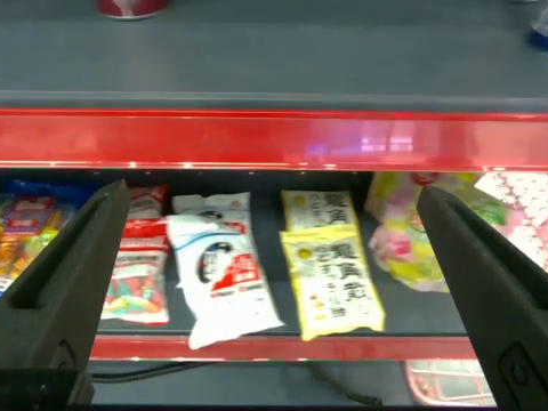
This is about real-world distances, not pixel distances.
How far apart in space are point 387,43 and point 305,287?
1.168 feet

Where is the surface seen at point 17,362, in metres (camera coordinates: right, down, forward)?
(-0.046, 0.028, 0.063)

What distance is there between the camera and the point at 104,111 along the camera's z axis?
232 millimetres

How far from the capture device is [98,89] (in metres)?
0.24

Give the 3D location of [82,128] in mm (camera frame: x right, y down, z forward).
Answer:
(-124, -50, 235)

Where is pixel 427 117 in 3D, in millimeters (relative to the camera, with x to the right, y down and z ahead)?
(100, -57, 251)

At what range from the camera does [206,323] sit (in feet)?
1.63

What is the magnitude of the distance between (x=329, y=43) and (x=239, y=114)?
0.11m

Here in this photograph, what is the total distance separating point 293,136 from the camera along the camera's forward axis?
0.809 ft

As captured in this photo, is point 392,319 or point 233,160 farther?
point 392,319

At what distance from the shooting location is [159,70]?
0.850 feet

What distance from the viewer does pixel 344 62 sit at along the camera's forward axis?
27.9 cm

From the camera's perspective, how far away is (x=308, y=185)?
683 millimetres

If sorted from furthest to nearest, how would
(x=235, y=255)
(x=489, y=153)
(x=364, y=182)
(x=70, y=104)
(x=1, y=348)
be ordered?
1. (x=364, y=182)
2. (x=235, y=255)
3. (x=489, y=153)
4. (x=70, y=104)
5. (x=1, y=348)

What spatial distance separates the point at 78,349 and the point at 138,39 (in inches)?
10.62

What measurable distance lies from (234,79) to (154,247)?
0.38 m

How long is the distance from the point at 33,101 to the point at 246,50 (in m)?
0.15

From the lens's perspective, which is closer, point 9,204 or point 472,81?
point 472,81

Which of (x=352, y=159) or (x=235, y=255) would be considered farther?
(x=235, y=255)

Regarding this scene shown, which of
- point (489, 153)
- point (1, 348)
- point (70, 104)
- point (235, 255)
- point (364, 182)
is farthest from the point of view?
point (364, 182)

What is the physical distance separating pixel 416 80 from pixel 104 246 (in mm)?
242

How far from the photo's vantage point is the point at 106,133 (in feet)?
0.78

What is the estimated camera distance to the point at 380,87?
25.8 cm
